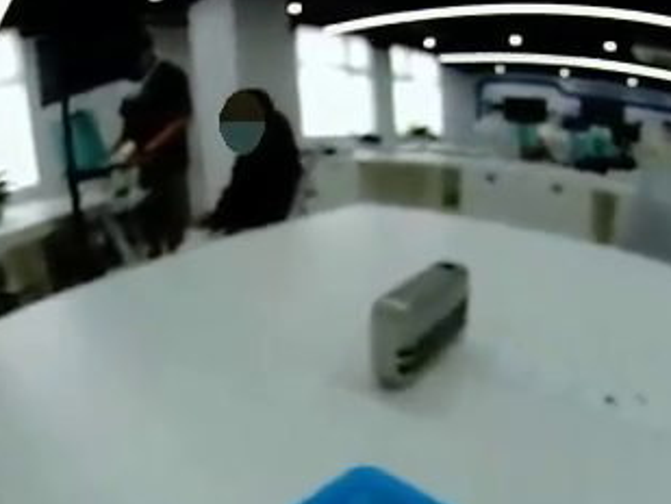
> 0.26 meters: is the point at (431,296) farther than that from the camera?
Yep.
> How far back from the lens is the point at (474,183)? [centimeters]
I'd say 264.6 centimeters.
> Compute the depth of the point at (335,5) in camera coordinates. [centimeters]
Roughly 465.0 centimeters from the viewpoint.
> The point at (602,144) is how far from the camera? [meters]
Looks like 4.526 meters.
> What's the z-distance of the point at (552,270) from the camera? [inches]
About 23.9 inches from the camera.
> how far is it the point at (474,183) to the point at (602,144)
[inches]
Straight line: 119.4 inches.
